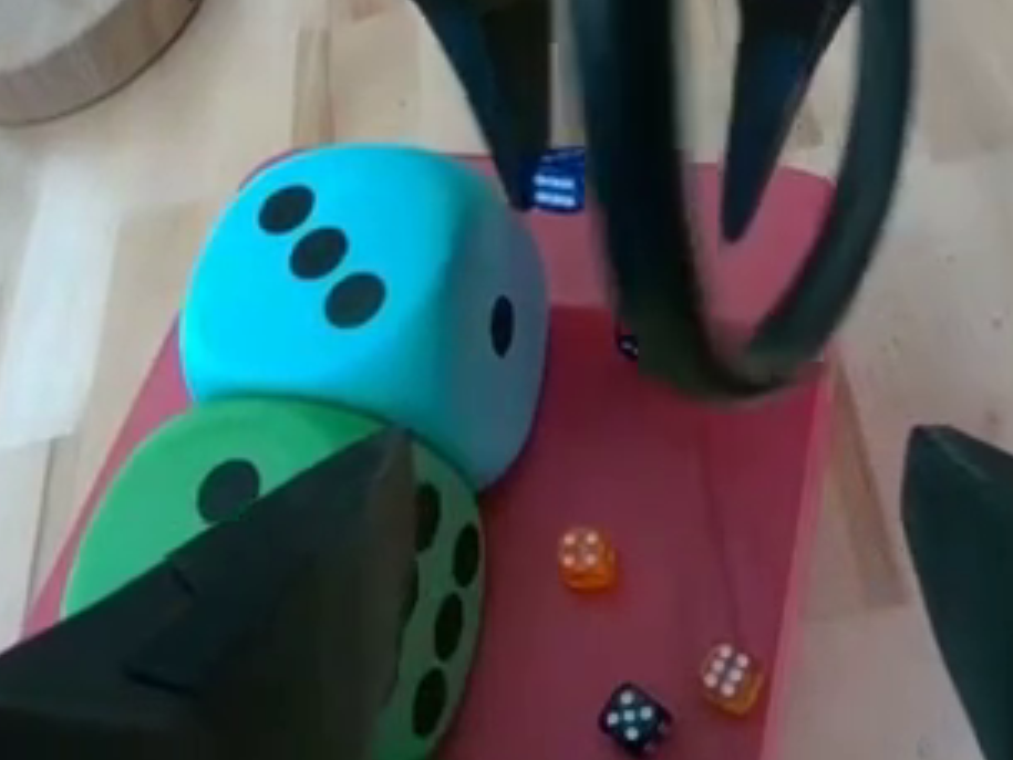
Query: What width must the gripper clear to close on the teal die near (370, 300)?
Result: 4.0 inches
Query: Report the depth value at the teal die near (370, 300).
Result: 10.8 inches
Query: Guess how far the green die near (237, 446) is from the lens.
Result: 10.3 inches
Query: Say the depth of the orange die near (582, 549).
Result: 11.8 inches
